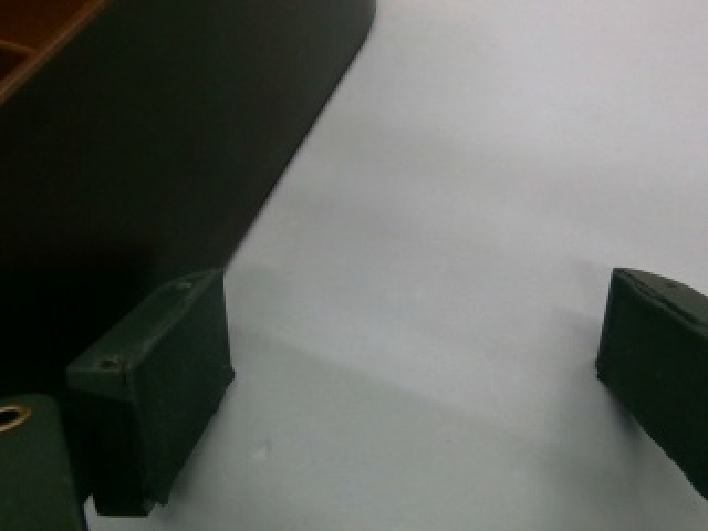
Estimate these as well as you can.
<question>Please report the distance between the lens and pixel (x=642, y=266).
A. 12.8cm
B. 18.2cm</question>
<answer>A</answer>
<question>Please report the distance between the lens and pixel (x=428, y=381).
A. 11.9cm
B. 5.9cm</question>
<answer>A</answer>
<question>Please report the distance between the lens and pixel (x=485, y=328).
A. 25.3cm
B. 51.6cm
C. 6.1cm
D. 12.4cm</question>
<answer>D</answer>
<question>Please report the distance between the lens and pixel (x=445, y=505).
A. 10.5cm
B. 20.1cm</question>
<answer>A</answer>
